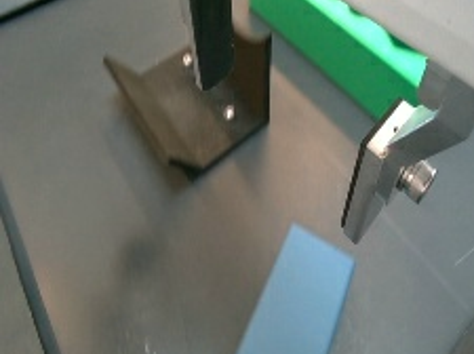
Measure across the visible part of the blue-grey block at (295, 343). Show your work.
Actual size ≈ 5.0 cm
Opposite edges: (246, 328), (327, 353)
Apparent size = √((327 - 246)² + (353 - 328)²) = 85 px
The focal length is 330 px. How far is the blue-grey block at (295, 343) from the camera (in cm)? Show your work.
Depth = focal length × actual size / apparent size = 330 × 5.0 / 85 = 19.4 cm
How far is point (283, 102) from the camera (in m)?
0.333
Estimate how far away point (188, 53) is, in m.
0.353
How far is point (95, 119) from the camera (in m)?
0.319
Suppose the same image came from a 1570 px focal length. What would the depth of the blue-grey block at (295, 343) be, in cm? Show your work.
Depth = focal length × actual size / apparent size = 1570 × 5.0 / 85 = 92.4 cm
